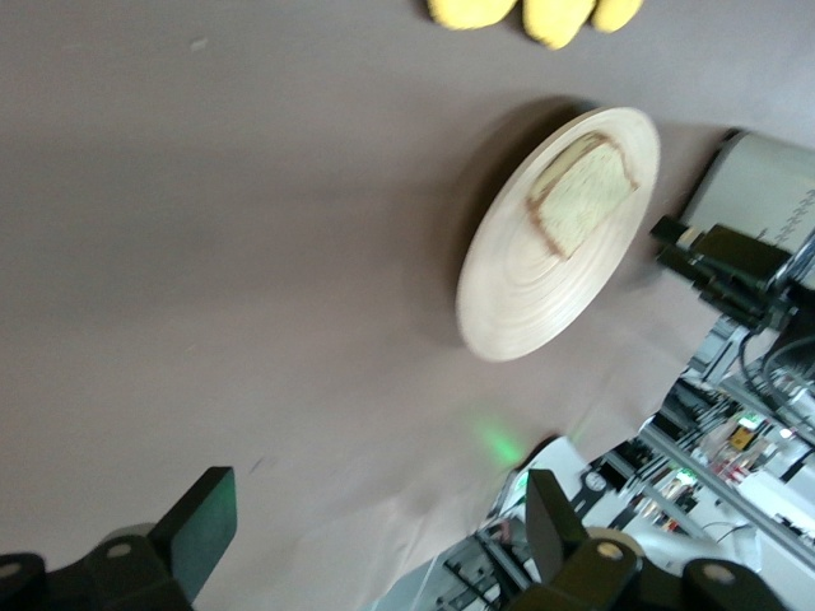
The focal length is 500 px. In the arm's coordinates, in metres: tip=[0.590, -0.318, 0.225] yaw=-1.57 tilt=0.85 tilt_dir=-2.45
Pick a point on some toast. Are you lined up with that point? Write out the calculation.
Toast: pixel (580, 191)
Where the gripper would land if lowered vertically: (175, 220)
Error right in the picture ~ 0.361 m
Error up in the picture ~ -0.076 m, ignoring height (the point only appears above the landing spot because of the viewpoint)
Picture right, in the arm's axes = (cos(yaw), sin(yaw)) = (cos(-1.57), sin(-1.57)) = (0.001, -1.000)
Picture up, in the arm's axes = (-sin(yaw), cos(yaw)) = (1.000, 0.001)
Move = error right * picture right + error up * picture up = 0.361 * (0.001, -1.000) + (-0.076) * (1.000, 0.001) = (-0.076, -0.361) m
Goal = tip + move = (0.590, -0.318) + (-0.076, -0.361) = (0.514, -0.679) m
Distance to move = sqrt((-0.076)**2 + (-0.361)**2) = 0.369 m
Lined up (within 0.02 m)? 0.369 >= 0.02, so no
